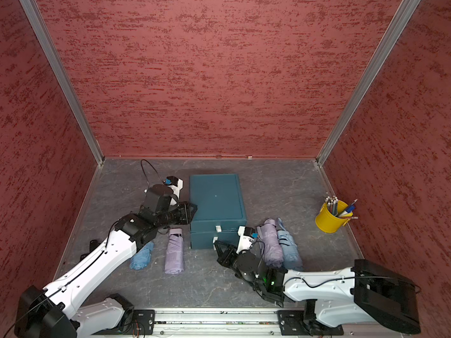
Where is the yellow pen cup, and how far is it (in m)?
(328, 222), 0.921 m
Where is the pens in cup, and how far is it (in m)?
(332, 202), 0.855 m
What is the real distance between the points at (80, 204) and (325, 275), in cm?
103.3
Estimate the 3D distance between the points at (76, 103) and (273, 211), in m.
0.980
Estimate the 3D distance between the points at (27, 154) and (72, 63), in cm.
39.7
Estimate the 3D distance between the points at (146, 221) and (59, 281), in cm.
21.9
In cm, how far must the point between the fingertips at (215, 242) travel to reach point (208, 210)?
12.4
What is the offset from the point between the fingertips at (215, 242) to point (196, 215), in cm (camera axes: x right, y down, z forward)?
-6.6, -10.1, -4.9
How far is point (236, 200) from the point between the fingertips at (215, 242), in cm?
16.5
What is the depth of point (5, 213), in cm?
66.4
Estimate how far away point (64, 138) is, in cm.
95.2
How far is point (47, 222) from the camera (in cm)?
85.4
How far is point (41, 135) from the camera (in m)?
0.819
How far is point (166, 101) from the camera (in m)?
1.008
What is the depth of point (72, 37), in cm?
81.5
